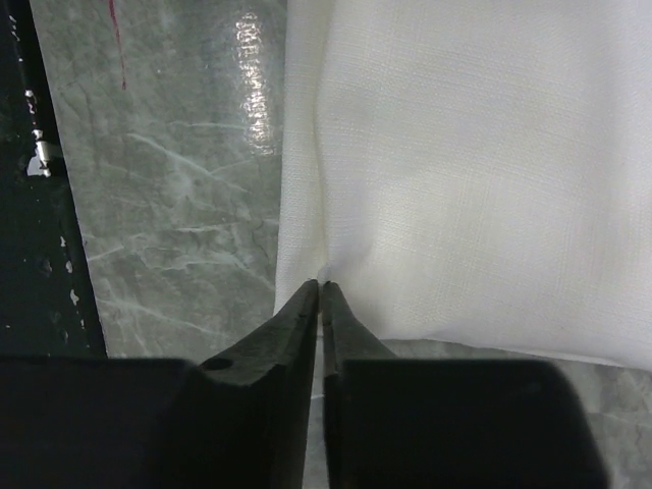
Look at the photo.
The camera sees pixel <595, 311> at a depth of 14.9 cm.
Pixel <363, 344> has a depth from the camera of 8.8 cm.
Depth-wise, of pixel <85, 94> and pixel <249, 455>, the nearer is pixel <249, 455>.
From where the picture was taken, pixel <429, 208> is about 15.2 cm away.
The camera sees pixel <68, 272> at a depth of 17.3 cm.
Pixel <429, 208> lies at a distance from pixel <591, 93> of about 6.8 cm.
Pixel <591, 93> has a depth from the camera of 13.8 cm.
Pixel <68, 272> and pixel <85, 94> are 7.6 cm apart.
